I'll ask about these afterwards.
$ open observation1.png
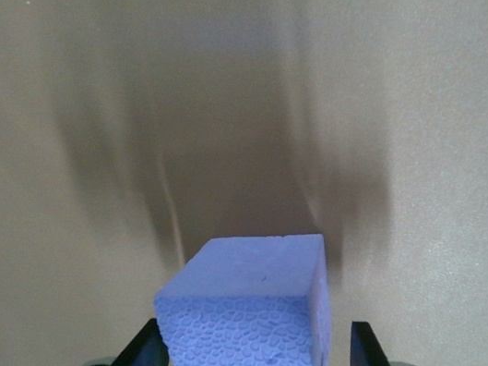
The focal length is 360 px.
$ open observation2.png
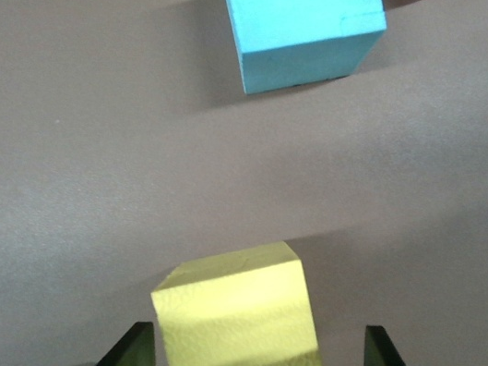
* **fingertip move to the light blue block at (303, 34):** 0.7 inches to the right, 5.3 inches up, 0.3 inches back
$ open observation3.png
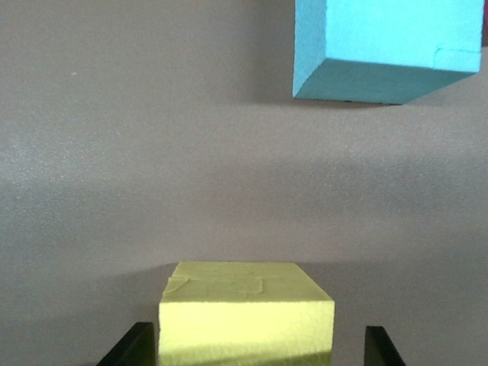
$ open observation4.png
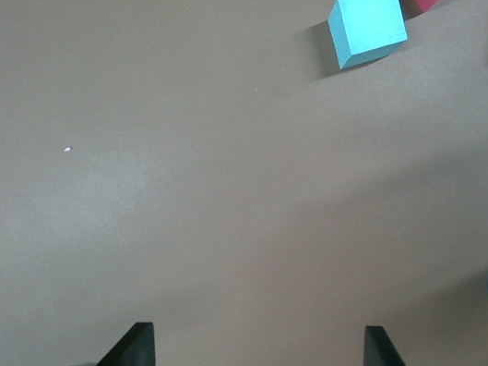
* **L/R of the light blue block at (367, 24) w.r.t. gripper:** right
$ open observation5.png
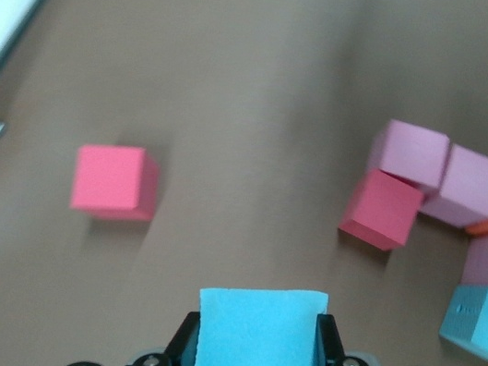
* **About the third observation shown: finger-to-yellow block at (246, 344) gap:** 1.8 inches
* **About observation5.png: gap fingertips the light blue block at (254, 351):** 1.0 inches
